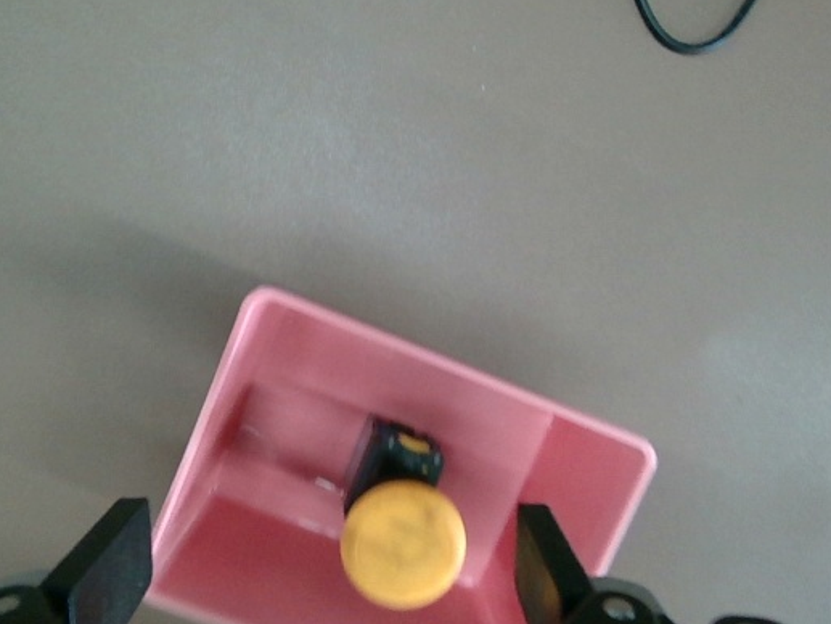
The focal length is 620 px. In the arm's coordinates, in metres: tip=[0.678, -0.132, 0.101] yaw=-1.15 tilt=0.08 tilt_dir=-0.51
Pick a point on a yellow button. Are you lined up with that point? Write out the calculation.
Yellow button: at (405, 537)
Spot straight below the gripper: (336, 416)
Error right in the image ≈ 0.021 m
Error up in the image ≈ -0.017 m
Image right, in the arm's axes = (cos(yaw), sin(yaw)) = (cos(-1.15), sin(-1.15)) = (0.408, -0.913)
Image up, in the arm's axes = (-sin(yaw), cos(yaw)) = (0.913, 0.408)
Move = error right * image right + error up * image up = 0.021 * (0.408, -0.913) + (-0.017) * (0.913, 0.408) = (-0.007, -0.026) m
Target = tip + move = (0.678, -0.132) + (-0.007, -0.026) = (0.671, -0.158) m
Distance to move = sqrt((-0.007)^2 + (-0.026)^2) = 0.027 m
Lined up (within 0.02 m)? 0.027 >= 0.02, so no
